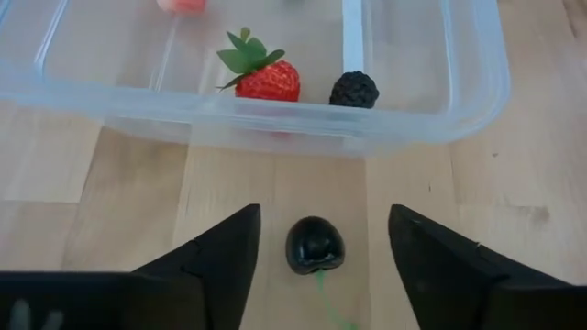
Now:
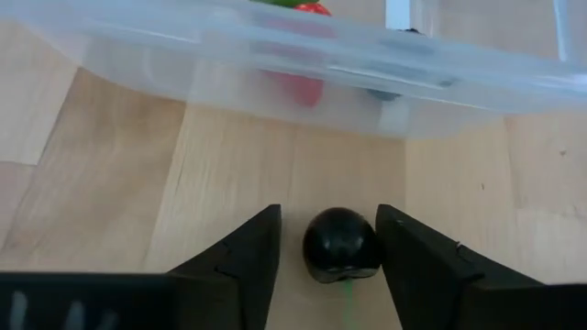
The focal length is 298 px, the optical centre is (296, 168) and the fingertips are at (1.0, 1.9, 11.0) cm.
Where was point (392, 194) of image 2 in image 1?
[356, 201]
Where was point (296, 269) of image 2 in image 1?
[281, 266]
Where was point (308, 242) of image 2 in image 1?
[288, 244]
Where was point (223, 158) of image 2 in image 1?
[220, 183]
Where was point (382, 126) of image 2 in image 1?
[344, 151]
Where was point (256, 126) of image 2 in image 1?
[243, 158]
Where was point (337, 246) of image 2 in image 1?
[310, 245]
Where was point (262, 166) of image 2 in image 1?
[251, 186]
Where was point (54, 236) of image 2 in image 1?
[97, 254]
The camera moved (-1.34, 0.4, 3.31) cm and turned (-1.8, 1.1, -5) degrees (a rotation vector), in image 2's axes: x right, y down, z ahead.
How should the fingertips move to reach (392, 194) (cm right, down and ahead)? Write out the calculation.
In image 1: (356, 201)
Lens distortion: small
With the camera's turn undone = (356, 201) rotated by (1.8, -1.1, 5) degrees = (347, 196)
Parallax in x = 347 − 392 = -45 px
Pixels from centre = 347 − 296 = 51 px
Depth = (focal length × move right − pixels from centre × move ahead) ÷ parallax = (298 × (-1.34) − 51 × 3.31) ÷ (-45) = (-399.32 − 168.81) ÷ (-45) = -568.13 ÷ (-45) = 12.6 cm
Right of the camera = (x − centre x) × depth ÷ focal length = (392 − 296) × 12.6 ÷ 298 = 4.1 cm
Down from the camera = (y − centre y) × depth ÷ focal length = (194 − 168) × 12.6 ÷ 298 = 1.1 cm
From the fingertips = (right, down, depth) − fingertips = (4.1, 1.1, 12.6) − (1.0, 1.9, 11.0) = (3.1, -0.8, 1.6) cm
Would closing now pinch that exact spot? no
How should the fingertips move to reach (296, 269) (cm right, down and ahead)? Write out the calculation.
In image 1: (281, 266)
Lens distortion: small
With the camera's turn undone = (281, 266) rotated by (1.8, -1.1, 5) degrees = (267, 254)
Parallax in x = 267 − 296 = -29 px
Pixels from centre = 267 − 296 = -29 px
Depth = (focal length × move right − pixels from centre × move ahead) ÷ parallax = (298 × (-1.34) − (-29) × 3.31) ÷ (-29) = (-399.32 − (-95.99)) ÷ (-29) = -303.33 ÷ (-29) = 10.5 cm
Right of the camera = (x − centre x) × depth ÷ focal length = (296 − 296) × 10.5 ÷ 298 = 0.0 cm
Down from the camera = (y − centre y) × depth ÷ focal length = (269 − 168) × 10.5 ÷ 298 = 3.6 cm
From the fingertips = (right, down, depth) − fingertips = (0.0, 3.6, 10.5) − (1.0, 1.9, 11.0) = (-1.0, 1.7, -0.5) cm
Would closing now pinch that exact spot? maybe
